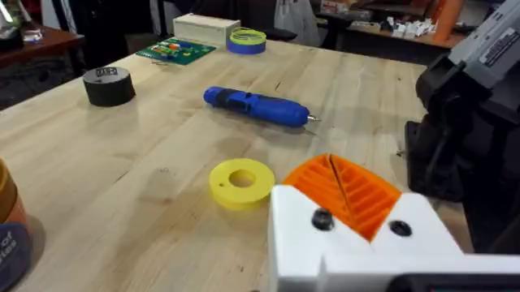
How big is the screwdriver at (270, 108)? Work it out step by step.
True size ≈ 22.8 cm
Edge pixels: (204, 93), (319, 120)
Size in the image = sqrt((319 - 204)^2 + (120 - 93)^2) = 118 px
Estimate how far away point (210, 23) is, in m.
0.919
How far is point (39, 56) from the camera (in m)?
1.151
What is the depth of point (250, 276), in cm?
30.4
